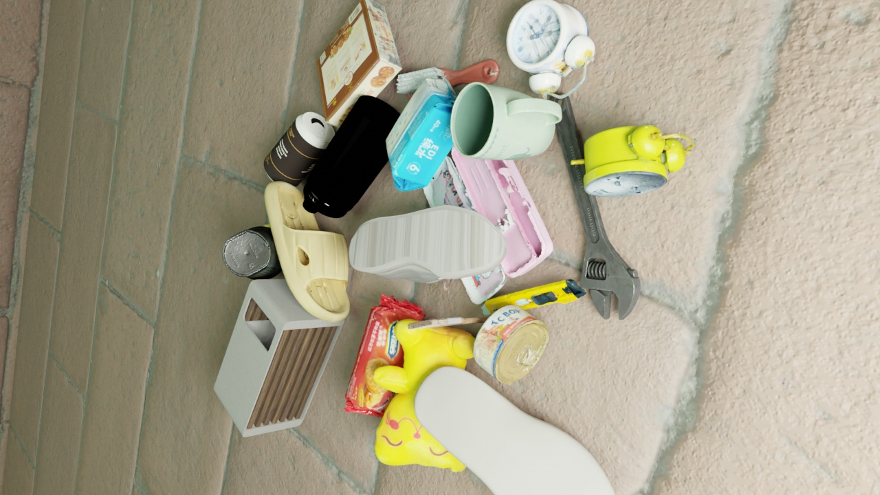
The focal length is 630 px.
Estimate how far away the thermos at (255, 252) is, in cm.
104.0
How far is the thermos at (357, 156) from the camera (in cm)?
95.0
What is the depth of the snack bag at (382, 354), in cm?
88.6
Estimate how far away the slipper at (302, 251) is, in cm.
99.3
